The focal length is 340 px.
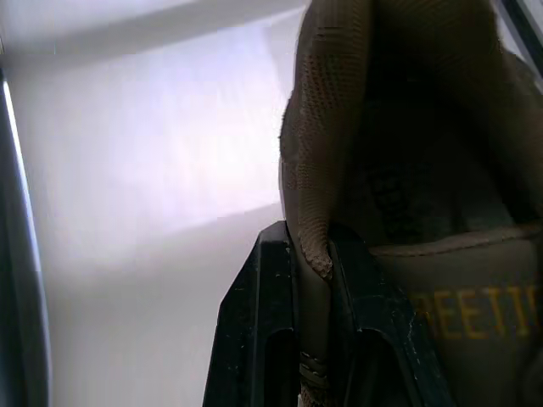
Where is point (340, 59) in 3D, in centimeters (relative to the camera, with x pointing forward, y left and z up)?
(6.6, -1.4, 2.9)

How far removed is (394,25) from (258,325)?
0.068 m

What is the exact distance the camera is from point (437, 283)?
0.078 metres

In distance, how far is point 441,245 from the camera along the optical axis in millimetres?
81

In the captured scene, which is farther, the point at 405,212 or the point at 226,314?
the point at 405,212

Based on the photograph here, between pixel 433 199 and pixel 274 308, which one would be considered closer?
pixel 274 308

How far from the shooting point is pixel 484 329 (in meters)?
0.075

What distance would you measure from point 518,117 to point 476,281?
40 millimetres

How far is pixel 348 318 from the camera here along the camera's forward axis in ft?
0.215

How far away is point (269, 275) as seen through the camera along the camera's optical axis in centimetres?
6.8

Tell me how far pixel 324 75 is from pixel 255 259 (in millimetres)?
41

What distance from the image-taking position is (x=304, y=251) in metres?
0.074

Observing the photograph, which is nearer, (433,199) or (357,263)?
(357,263)

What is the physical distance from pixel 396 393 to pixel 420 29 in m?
0.071

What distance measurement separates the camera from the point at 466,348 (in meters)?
0.075

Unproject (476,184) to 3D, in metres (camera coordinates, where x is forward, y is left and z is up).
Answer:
(0.101, -0.063, 0.006)

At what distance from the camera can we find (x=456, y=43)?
6.9 cm

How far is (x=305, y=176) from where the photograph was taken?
7.6 cm

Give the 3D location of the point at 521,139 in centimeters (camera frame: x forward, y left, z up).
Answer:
(7.9, -6.0, 1.5)

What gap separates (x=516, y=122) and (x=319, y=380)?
0.076 metres

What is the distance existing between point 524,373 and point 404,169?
0.202 feet
